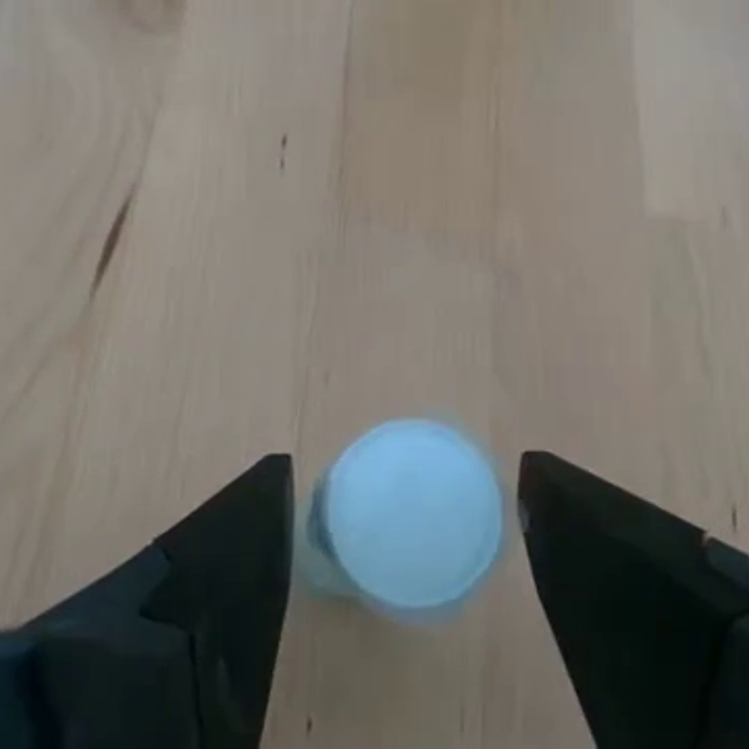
Quick one: is the small pale green medicine bottle under 50 mm wide? (yes/no)
Answer: Yes.
Distance of the small pale green medicine bottle from the lens? Report lengths in mm.
Answer: 91 mm.
